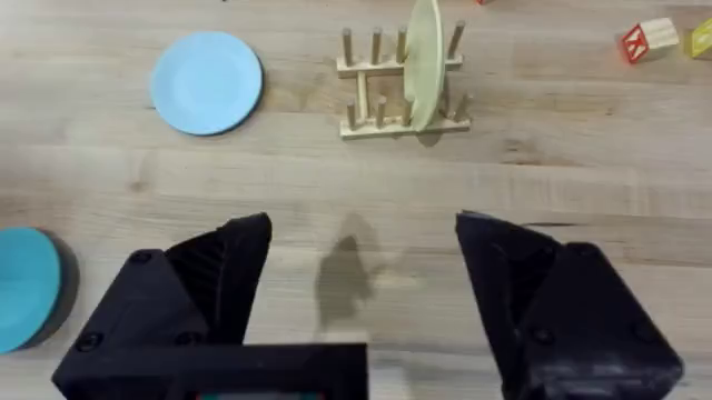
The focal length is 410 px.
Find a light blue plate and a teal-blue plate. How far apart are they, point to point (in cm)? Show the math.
Light blue plate: at (208, 80), depth ~ 42.2 cm
Teal-blue plate: at (22, 288), depth ~ 38.4 cm
Offset in the image plane ~ 26.3 cm
Depth offset = 42.2 - 38.4 = 3.8 cm
Straight-line distance = sqrt(offset in the image plane**2 + depth offset**2) = sqrt(26.3**2 + 3.8**2) = 26.6 cm
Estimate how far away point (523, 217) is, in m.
0.39
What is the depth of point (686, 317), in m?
0.37
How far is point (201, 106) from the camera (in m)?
0.42
